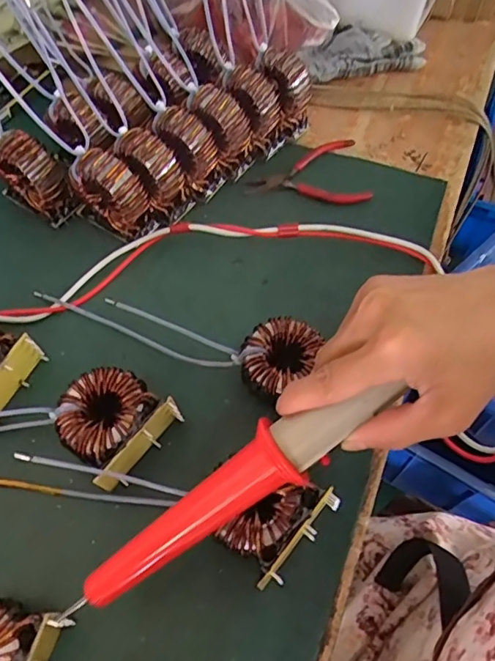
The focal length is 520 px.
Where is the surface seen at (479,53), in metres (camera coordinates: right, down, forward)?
(0.239, -0.284, 0.535)

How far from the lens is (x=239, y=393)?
0.41m

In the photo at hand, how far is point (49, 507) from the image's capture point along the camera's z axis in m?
0.38

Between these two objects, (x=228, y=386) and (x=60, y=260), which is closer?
(x=228, y=386)

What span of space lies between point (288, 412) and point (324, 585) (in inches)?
5.68

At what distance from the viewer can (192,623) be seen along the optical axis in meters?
0.34

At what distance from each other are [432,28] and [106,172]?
0.39m

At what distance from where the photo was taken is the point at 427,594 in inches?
16.87

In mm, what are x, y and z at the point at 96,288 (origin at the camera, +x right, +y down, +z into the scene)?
(-135, -38, 464)

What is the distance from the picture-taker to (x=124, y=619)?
0.34 metres

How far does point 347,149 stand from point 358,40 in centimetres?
13.2

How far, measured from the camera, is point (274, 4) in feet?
1.78

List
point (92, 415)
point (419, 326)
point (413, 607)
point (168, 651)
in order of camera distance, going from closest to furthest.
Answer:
point (419, 326)
point (168, 651)
point (92, 415)
point (413, 607)

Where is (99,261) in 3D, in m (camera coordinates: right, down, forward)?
(-0.135, -0.062, 0.475)

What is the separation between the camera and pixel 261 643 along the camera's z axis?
33.4cm

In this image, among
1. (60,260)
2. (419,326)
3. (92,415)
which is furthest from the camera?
(60,260)

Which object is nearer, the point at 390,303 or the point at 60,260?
the point at 390,303

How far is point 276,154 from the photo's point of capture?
523mm

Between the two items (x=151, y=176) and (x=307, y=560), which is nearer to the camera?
(x=307, y=560)

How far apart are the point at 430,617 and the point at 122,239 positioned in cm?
40.1

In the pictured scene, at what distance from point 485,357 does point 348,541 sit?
18.6cm

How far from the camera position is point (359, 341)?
253 millimetres

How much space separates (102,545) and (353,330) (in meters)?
0.24
